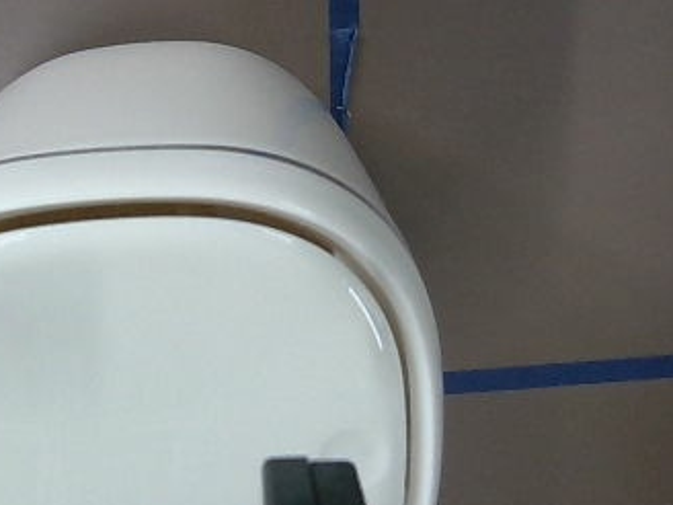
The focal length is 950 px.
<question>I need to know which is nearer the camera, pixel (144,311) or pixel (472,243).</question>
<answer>pixel (144,311)</answer>
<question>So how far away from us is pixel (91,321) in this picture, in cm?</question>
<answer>18</answer>
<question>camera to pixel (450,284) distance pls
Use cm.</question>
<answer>35</answer>
